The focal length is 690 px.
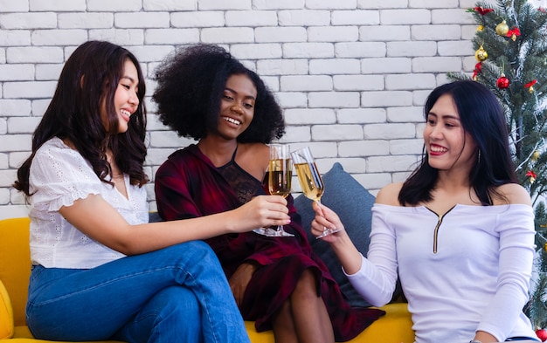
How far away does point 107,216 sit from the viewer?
6.17 ft

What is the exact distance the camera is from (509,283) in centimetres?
185

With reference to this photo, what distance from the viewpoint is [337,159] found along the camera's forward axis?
3389 millimetres

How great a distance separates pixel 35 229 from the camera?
2.05 metres

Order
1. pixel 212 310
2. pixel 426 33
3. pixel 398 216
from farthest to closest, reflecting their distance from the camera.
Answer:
pixel 426 33
pixel 398 216
pixel 212 310

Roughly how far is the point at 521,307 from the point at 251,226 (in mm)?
751

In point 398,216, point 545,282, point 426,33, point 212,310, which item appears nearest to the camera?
point 212,310

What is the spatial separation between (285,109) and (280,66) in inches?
8.2

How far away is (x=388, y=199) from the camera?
7.09 feet

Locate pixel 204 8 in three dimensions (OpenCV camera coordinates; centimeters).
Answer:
(-33, -77, 329)

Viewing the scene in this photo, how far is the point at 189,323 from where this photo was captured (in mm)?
1745

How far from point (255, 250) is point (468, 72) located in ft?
5.63

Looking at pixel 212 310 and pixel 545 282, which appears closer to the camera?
pixel 212 310

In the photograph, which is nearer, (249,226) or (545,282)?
(249,226)

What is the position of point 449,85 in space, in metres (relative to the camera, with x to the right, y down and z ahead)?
(0.54, -0.27, 2.13)

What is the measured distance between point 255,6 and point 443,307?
1.88 m

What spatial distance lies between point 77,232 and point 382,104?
185 cm

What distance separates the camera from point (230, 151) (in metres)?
2.51

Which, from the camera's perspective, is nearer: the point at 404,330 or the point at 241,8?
the point at 404,330

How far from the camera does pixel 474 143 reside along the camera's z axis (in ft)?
6.80

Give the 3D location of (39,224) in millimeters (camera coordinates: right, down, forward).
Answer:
(-687, 157, 2041)

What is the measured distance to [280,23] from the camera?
3332 mm

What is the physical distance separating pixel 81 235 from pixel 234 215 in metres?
0.47
